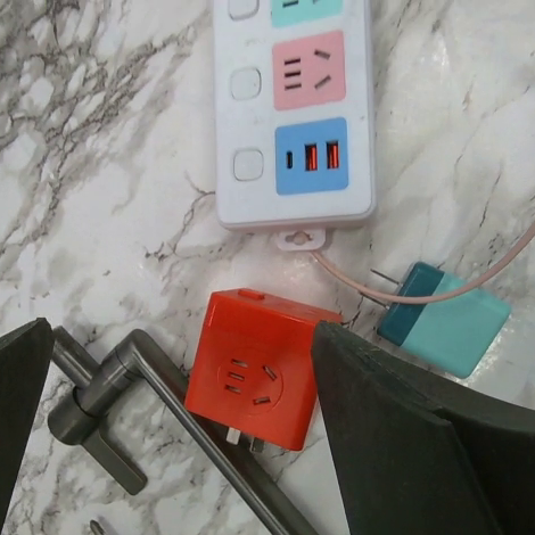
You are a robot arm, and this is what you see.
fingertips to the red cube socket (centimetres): 6.6
